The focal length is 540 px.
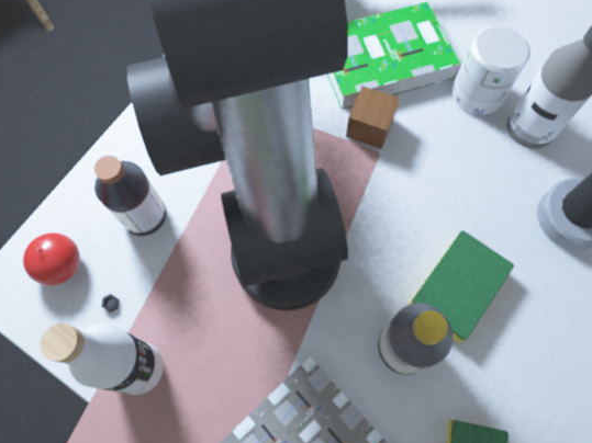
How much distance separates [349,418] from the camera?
0.627 meters

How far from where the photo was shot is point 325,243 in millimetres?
549

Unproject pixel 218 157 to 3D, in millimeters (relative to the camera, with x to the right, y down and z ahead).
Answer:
(-71, -59, 480)

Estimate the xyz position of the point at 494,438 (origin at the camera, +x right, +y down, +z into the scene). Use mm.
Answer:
(215, 233, 605)

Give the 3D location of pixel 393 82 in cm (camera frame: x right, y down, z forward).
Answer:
(13.9, -19.9, 75.5)

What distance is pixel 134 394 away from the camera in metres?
0.638

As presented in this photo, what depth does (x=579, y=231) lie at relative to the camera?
0.671m

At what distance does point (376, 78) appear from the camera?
753 millimetres

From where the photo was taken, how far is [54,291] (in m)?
0.691

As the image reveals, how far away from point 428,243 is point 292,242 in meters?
0.241

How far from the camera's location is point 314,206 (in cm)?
53.0

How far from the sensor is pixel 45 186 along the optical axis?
5.131ft

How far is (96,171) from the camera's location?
583 mm

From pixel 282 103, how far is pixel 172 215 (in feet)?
1.249
